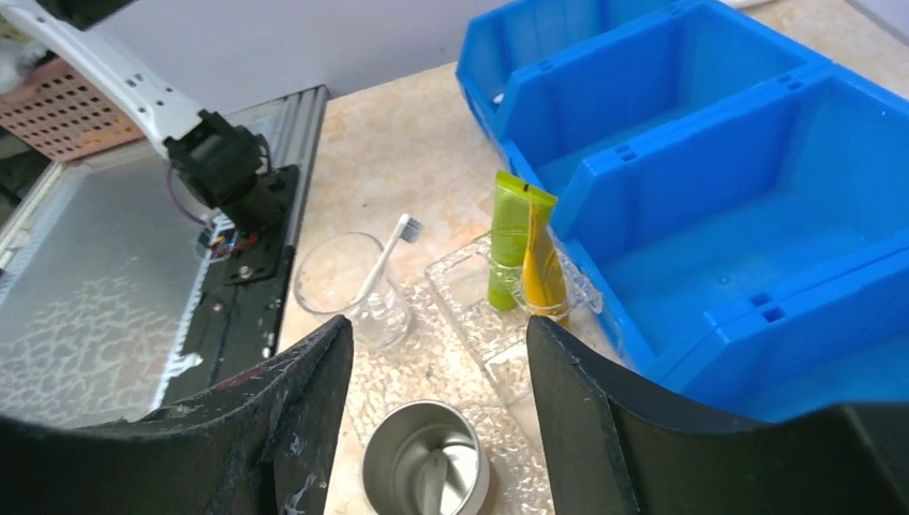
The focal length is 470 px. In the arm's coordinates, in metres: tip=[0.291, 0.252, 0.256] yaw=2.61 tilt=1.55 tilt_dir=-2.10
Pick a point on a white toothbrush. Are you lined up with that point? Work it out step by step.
White toothbrush: at (408, 227)
Spot straight below the gripper: (526, 494)
Offset right in the picture ≈ -0.048 m
Offset up in the picture ≈ 0.135 m
Picture right, in the arm's axes = (cos(yaw), sin(yaw)) = (cos(2.61), sin(2.61)) = (-0.862, 0.507)
Picture up, in the arm's axes = (-sin(yaw), cos(yaw)) = (-0.507, -0.862)
Move = offset right · picture right + offset up · picture up = -0.048 · (-0.862, 0.507) + 0.135 · (-0.507, -0.862) = (-0.027, -0.141) m
Target = tip + move = (0.291, 0.252) + (-0.027, -0.141) = (0.264, 0.111) m
Distance to move = √((-0.027)² + (-0.141)²) = 0.144 m
Lined up (within 0.02 m)? 0.144 ≥ 0.02, so no
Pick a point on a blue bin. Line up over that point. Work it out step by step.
Blue bin: at (654, 75)
Spot straight below the gripper: (526, 494)
Offset right in the picture ≈ 0.180 m
Offset up in the picture ≈ 0.373 m
Picture right, in the arm's axes = (cos(yaw), sin(yaw)) = (cos(2.61), sin(2.61)) = (-0.862, 0.507)
Picture up, in the arm's axes = (-sin(yaw), cos(yaw)) = (-0.507, -0.862)
Move = offset right · picture right + offset up · picture up = 0.180 · (-0.862, 0.507) + 0.373 · (-0.507, -0.862) = (-0.344, -0.230) m
Target = tip + move = (0.291, 0.252) + (-0.344, -0.230) = (-0.053, 0.022) m
Distance to move = √((-0.344)² + (-0.230)²) = 0.414 m
Already lined up (within 0.02 m)? 0.414 ≥ 0.02, so no
